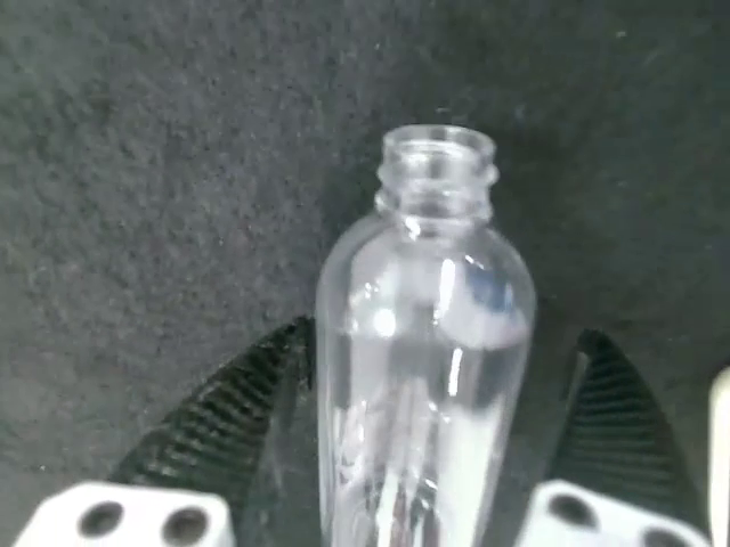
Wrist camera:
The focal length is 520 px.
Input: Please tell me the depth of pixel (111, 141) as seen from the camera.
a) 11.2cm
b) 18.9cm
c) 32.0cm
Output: a
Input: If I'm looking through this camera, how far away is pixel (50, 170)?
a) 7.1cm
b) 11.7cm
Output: b
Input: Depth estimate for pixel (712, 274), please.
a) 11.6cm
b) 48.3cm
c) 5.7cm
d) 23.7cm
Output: a
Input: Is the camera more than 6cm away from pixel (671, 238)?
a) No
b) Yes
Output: b
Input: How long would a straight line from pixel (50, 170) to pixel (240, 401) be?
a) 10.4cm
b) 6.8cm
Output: b
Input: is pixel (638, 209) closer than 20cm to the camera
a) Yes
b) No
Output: a
